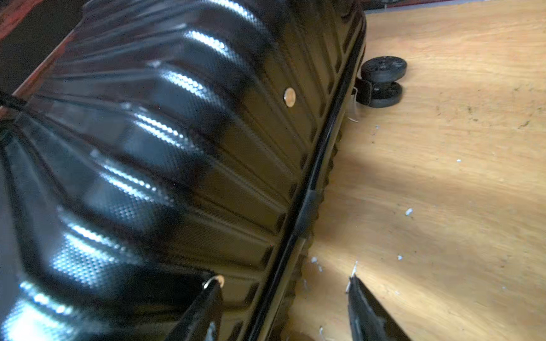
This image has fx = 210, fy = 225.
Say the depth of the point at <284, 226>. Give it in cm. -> 14.7 cm
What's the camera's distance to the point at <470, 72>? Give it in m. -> 0.262 m
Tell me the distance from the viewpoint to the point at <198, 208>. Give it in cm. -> 9.5 cm
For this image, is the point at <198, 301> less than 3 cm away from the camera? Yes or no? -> no
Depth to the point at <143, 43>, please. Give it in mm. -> 129 mm
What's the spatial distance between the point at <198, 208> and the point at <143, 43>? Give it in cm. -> 10.4 cm
